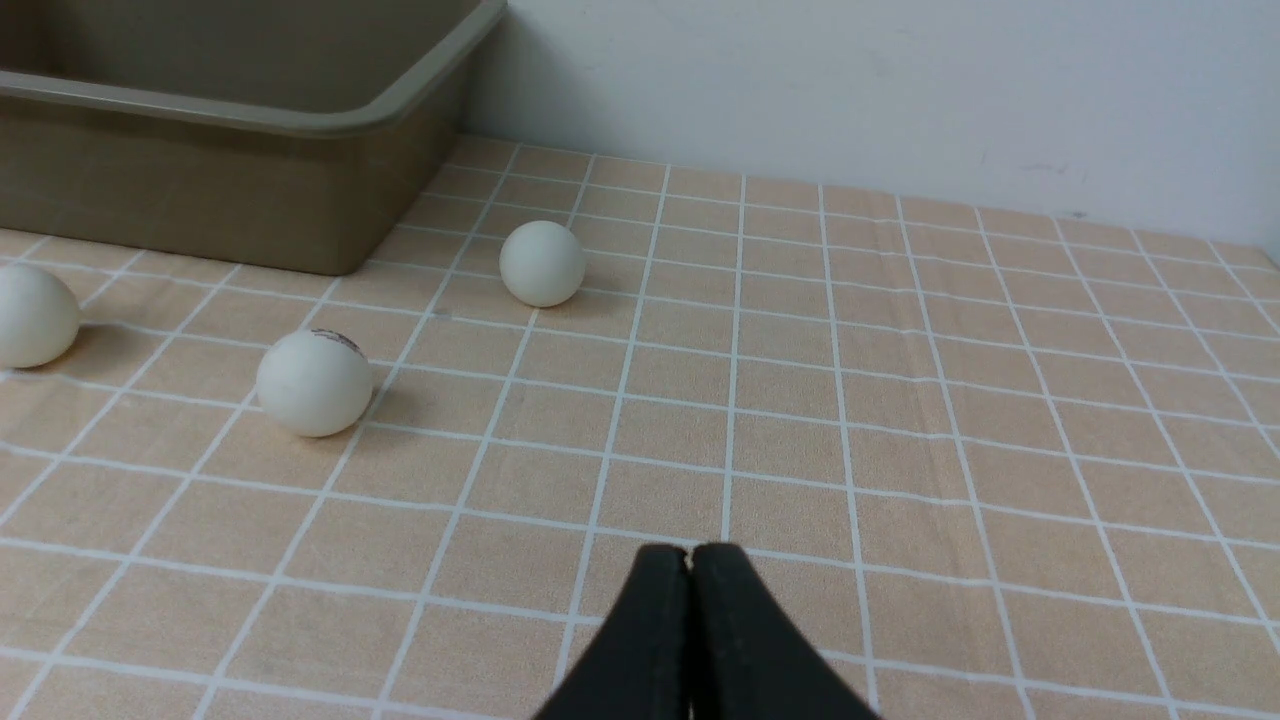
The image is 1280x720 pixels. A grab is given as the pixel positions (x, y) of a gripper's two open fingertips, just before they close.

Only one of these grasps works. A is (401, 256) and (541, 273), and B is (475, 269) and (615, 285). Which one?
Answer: B

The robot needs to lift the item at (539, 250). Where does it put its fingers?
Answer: [[474, 288], [603, 272]]

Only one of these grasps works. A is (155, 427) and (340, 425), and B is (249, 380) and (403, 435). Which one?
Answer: B

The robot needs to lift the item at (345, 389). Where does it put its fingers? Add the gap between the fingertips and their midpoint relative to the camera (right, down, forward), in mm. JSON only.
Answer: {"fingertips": [[245, 428], [390, 396]], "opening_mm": 52, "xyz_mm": [-129, 14, 345]}

